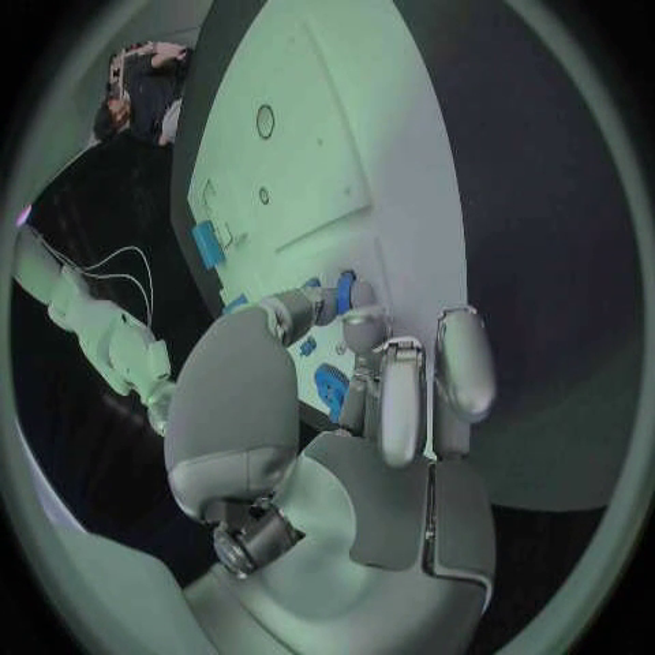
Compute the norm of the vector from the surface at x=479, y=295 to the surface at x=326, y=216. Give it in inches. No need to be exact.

They're about 4 inches apart.

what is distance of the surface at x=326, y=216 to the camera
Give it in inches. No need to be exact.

About 5 inches from the camera.

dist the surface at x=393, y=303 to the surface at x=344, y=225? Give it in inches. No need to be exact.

Roughly 2 inches.

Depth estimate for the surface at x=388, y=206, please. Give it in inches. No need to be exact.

It's about 4 inches away.

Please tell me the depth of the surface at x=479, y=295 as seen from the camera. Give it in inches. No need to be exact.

I'd estimate 3 inches.

